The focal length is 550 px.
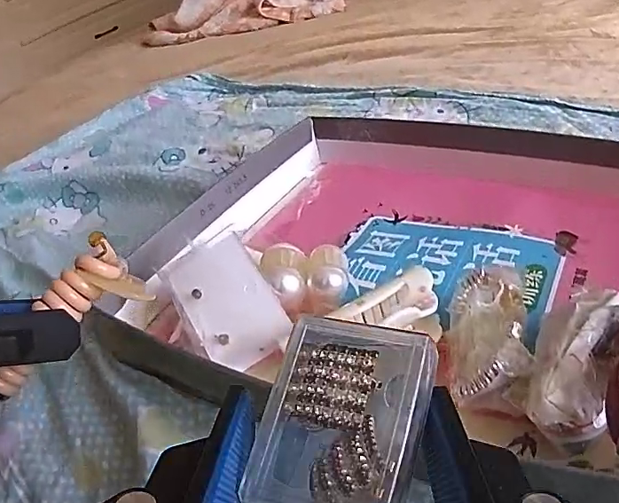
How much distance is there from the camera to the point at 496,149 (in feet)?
1.097

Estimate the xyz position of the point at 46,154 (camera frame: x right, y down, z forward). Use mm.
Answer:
(-319, -118, 600)

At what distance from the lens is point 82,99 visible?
2.743ft

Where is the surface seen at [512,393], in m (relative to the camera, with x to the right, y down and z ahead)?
(0.075, 0.053, 0.189)

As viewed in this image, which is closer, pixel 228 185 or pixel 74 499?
pixel 74 499

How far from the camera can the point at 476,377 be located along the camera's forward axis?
7.77 inches

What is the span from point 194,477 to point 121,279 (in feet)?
0.405

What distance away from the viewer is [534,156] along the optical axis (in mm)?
322

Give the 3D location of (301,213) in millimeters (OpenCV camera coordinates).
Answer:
(-5, -25, 361)

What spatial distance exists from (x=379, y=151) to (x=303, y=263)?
0.154 metres

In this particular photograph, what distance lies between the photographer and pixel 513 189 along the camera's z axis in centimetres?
33.0

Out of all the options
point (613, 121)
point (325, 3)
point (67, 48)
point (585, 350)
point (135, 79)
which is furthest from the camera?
point (67, 48)

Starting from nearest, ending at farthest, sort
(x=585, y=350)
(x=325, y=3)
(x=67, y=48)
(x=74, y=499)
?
(x=585, y=350) → (x=74, y=499) → (x=325, y=3) → (x=67, y=48)

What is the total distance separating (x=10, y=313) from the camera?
0.184 metres

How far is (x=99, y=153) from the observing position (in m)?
0.550

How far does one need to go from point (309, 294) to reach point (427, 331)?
5.8 cm

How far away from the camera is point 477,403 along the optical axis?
0.641 feet

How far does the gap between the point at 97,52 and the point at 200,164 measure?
0.993 meters

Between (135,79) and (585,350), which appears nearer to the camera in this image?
(585,350)

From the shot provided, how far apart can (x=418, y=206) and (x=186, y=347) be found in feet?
0.554

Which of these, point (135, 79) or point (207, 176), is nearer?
point (207, 176)

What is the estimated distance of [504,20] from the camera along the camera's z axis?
707mm

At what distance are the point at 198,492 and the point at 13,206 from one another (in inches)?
19.95
